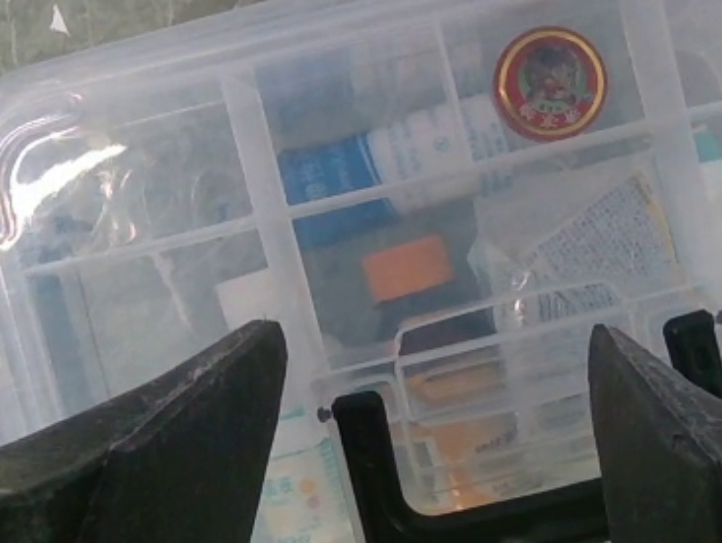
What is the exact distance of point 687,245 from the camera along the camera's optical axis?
15.6 centimetres

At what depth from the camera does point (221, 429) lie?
118 mm

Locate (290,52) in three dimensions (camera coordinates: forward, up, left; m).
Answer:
(0.159, 0.045, 0.014)

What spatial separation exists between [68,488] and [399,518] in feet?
0.30

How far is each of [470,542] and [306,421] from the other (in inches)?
1.65

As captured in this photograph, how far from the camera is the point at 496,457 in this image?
158 millimetres

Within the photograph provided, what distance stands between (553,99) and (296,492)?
0.10 m

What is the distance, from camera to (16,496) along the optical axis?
0.07 meters

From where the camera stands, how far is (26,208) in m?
0.17

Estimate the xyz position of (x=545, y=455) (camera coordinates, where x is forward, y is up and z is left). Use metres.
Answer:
(0.156, -0.038, -0.038)

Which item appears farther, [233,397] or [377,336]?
[377,336]

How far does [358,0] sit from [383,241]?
50 millimetres

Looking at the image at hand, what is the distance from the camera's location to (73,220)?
0.17m

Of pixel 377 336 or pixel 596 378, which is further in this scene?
pixel 377 336

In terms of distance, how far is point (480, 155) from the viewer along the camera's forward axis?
0.16m

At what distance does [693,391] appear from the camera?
0.10m

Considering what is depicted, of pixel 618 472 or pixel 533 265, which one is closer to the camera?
pixel 618 472

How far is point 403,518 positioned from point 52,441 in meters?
0.08

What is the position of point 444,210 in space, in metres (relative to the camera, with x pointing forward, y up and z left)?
(0.165, 0.013, -0.018)

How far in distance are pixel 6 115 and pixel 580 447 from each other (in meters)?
0.13

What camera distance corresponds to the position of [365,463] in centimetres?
15.7
